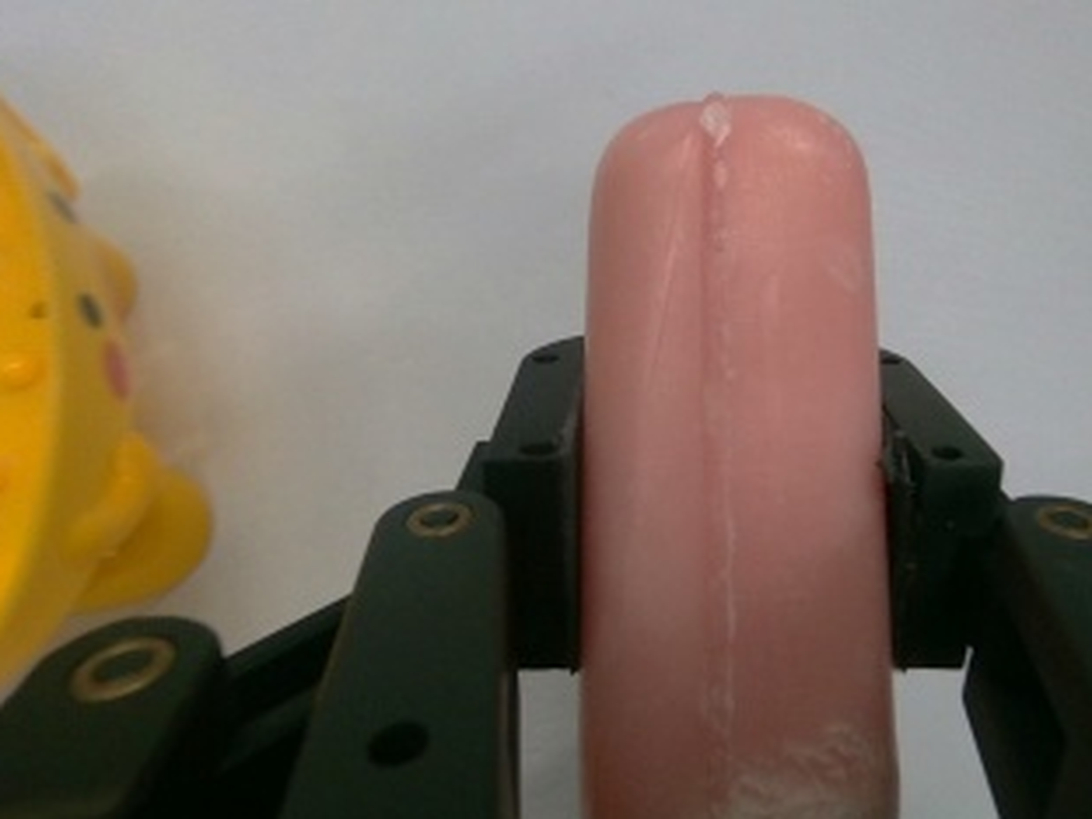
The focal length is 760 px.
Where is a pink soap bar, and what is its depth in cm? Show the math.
Position in the image: (736, 551)
Edges: (585, 471), (875, 465)
Apparent size = √((875 − 585)² + (471 − 465)²) = 290 px
Real size ≈ 3.1 cm
Depth = focal length × real size / apparent size = 760 × 3.1 / 290 = 8.1 cm
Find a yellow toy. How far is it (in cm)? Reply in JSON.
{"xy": [61, 523], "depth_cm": 10.9}
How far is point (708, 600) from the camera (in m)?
0.074
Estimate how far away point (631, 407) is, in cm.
7.8
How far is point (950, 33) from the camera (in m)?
0.221
